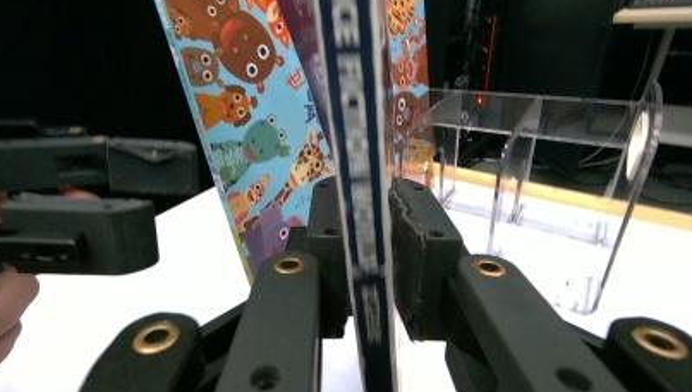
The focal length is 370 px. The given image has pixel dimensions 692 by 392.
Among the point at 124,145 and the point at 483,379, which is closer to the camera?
the point at 483,379

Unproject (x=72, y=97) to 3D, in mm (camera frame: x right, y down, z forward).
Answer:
(-571, -206, 761)

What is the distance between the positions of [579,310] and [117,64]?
944mm

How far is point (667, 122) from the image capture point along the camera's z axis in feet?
4.77

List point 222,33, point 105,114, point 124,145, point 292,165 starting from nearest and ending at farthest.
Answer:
point 124,145
point 222,33
point 292,165
point 105,114

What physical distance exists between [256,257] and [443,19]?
1394mm

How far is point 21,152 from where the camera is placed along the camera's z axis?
151 millimetres

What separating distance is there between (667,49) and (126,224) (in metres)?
1.79

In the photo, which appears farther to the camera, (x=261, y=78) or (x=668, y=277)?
(x=668, y=277)

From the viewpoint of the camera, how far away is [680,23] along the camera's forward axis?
105.7cm

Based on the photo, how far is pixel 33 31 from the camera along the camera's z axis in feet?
2.25

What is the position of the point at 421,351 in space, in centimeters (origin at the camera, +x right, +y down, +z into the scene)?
(5.4, 11.2, 26.9)

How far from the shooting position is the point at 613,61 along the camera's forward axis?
1.38 meters

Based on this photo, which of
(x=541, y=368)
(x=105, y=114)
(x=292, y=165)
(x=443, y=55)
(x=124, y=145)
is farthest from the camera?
(x=443, y=55)

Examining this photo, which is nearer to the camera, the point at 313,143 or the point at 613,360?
the point at 613,360

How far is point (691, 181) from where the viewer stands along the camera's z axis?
168.7 cm

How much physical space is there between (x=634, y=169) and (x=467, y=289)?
0.25m

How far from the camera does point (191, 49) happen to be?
0.23m

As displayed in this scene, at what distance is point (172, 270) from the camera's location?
0.37 m

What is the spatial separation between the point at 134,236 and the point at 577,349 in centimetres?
10.2

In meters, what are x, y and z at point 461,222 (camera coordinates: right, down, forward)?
(0.123, 0.029, 0.403)

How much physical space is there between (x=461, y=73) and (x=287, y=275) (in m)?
2.00

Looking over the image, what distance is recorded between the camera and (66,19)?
723mm
